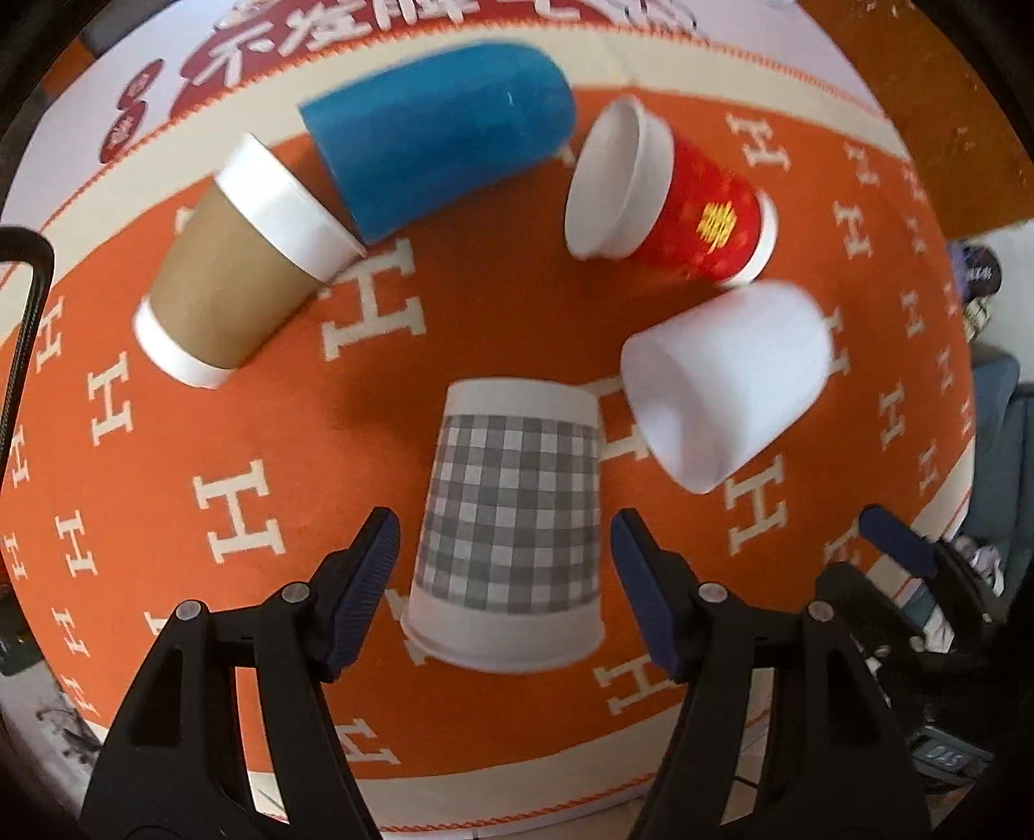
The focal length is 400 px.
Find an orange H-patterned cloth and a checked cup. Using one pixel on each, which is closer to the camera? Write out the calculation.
Orange H-patterned cloth: pixel (259, 453), depth ≈ 16.1 cm
Checked cup: pixel (511, 517), depth ≈ 11.1 cm
Compare the depths: 11.1 < 16.1
Answer: checked cup
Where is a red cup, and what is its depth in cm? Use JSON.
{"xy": [673, 201], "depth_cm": 12.0}
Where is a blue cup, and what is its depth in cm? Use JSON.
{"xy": [440, 136], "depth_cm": 12.1}
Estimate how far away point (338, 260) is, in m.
0.132
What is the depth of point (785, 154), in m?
0.199
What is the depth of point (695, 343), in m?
0.129
